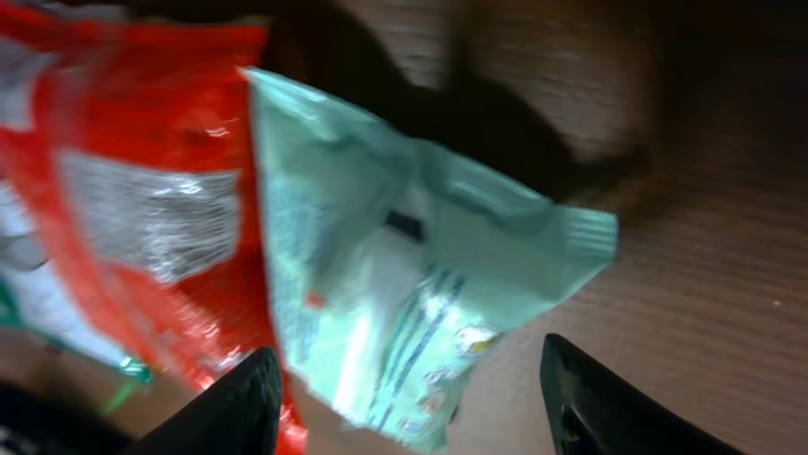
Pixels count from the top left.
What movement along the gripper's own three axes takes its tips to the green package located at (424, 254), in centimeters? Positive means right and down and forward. 0.5, -3.1, 0.2
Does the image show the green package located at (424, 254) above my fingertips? yes
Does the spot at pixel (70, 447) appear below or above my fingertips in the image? below
